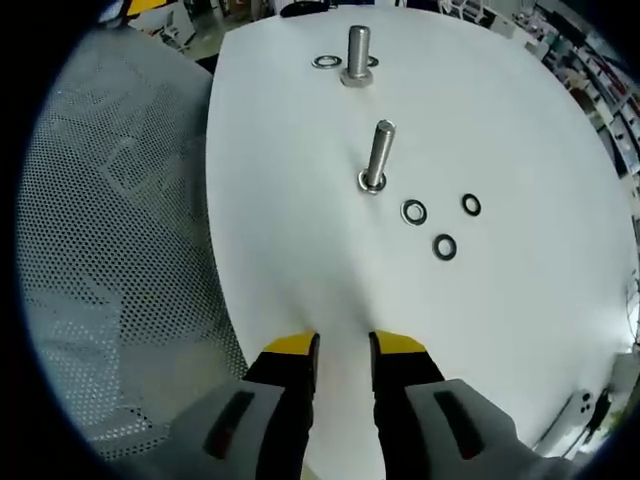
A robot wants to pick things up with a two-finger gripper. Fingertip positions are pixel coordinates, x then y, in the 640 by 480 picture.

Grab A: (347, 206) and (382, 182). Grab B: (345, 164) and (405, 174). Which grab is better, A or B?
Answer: B

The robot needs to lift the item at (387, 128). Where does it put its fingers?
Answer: [[351, 152], [403, 168]]

